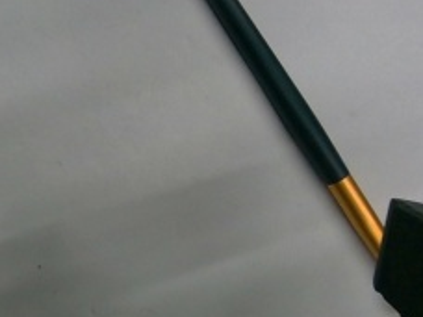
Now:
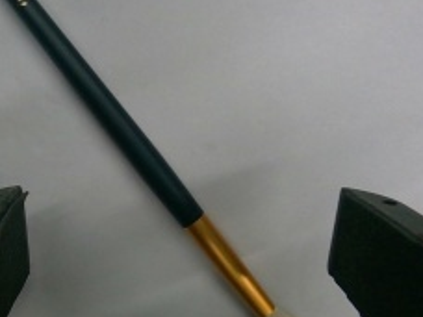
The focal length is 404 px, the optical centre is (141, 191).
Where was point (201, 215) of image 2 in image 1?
[346, 176]
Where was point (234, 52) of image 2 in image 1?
[380, 29]
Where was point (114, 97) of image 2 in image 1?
[274, 61]
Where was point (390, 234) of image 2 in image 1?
on the gripper
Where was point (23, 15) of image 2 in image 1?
out of view
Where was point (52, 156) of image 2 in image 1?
[216, 111]
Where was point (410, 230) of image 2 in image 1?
on the gripper
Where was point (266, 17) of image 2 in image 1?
out of view
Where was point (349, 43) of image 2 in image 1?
out of view
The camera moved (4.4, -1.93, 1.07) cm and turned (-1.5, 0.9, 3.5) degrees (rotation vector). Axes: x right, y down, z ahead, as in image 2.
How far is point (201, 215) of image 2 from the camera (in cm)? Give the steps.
In image 1: (346, 176)
Lens distortion: small
With the camera's turn undone = (346, 176) rotated by (1.5, -0.9, -3.5) degrees = (337, 153)
Shift in x = 337 - 201 = 136 px
Pixels from centre = 337 - 141 = 196 px
Depth = (focal length · move right - pixels from centre · move ahead) / shift = (404 · 4.4 - 196 · 1.07) / 136 = (1777.6 - 209.72) / 136 = 1567.88 / 136 = 11.5 cm
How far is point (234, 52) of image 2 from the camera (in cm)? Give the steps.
In image 1: (380, 29)
Lens distortion: small
With the camera's turn undone = (380, 29) rotated by (1.5, -0.9, -3.5) degrees = (364, 4)
Shift in x = 364 - 234 = 130 px
Pixels from centre = 364 - 141 = 223 px
Depth = (focal length · move right - pixels from centre · move ahead) / shift = (404 · 4.4 - 223 · 1.07) / 130 = (1777.6 - 238.61) / 130 = 1538.99 / 130 = 11.8 cm
